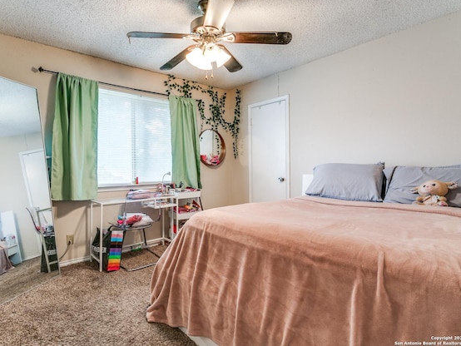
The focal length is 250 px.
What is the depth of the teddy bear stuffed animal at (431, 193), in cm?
186.1
